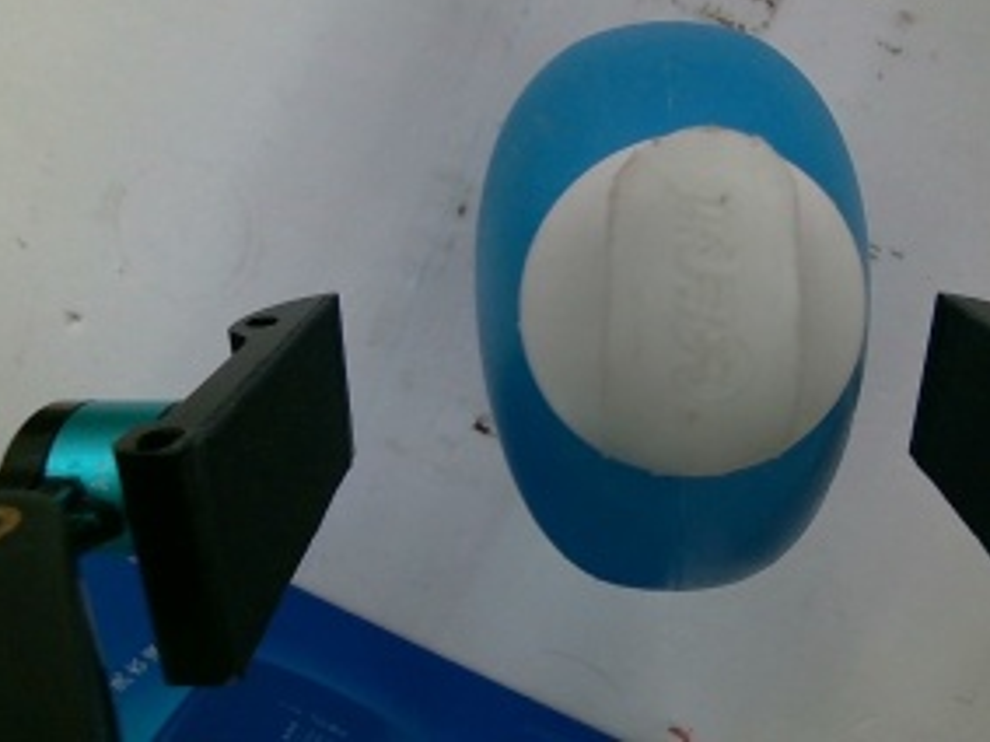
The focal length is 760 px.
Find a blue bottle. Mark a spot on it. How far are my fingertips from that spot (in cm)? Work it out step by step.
Where the fingertips would meet: pixel (631, 372), depth ≈ 11.4 cm
Blue bottle: pixel (673, 278), depth ≈ 6.2 cm
Forward = object depth − fingertip depth = 6.2 − 11.4 = -5.2 cm
Right of the fingertips ≈ -0.1 cm
Down from the fingertips ≈ -1.1 cm
Distance = √(forward² + right² + down²) = √((-5.2)² + (-0.1)² + (-1.1)²) = 5.3 cm
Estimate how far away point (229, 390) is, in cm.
7.8
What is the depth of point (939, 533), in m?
0.264
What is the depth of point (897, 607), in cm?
26.8
